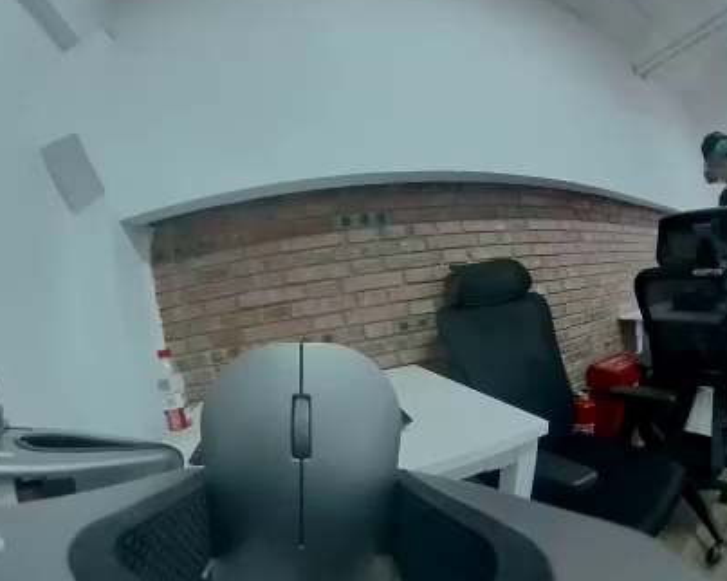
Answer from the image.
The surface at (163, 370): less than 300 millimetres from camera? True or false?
false
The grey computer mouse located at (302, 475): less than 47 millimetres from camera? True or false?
false
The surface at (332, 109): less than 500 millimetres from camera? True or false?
false
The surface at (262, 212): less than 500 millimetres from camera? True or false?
false
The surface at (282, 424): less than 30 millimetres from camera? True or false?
false
